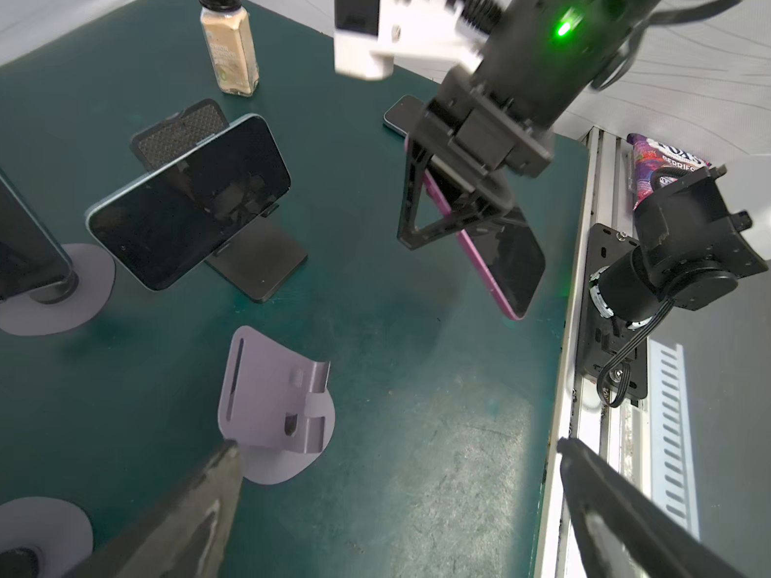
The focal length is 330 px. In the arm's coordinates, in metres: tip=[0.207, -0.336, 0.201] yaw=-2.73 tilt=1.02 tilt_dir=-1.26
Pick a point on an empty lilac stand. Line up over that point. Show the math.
Empty lilac stand: at (271, 397)
Where the gripper would land: (356, 478)
Offset right in the picture ≈ -0.058 m
Offset up in the picture ≈ 0.039 m
Picture right, in the arm's axes = (cos(yaw), sin(yaw)) = (cos(-2.73), sin(-2.73)) = (-0.916, -0.400)
Picture up, in the arm's axes = (-sin(yaw), cos(yaw)) = (0.400, -0.916)
Move = offset right × picture right + offset up × picture up = -0.058 × (-0.916, -0.400) + 0.039 × (0.400, -0.916) = (0.069, -0.013) m
Goal = tip + move = (0.207, -0.336) + (0.069, -0.013) = (0.276, -0.349) m
Distance to move = √(0.069² + (-0.013)²) = 0.070 m
Lined up before moving (within 0.02 m)? 0.070 ≥ 0.02, so no
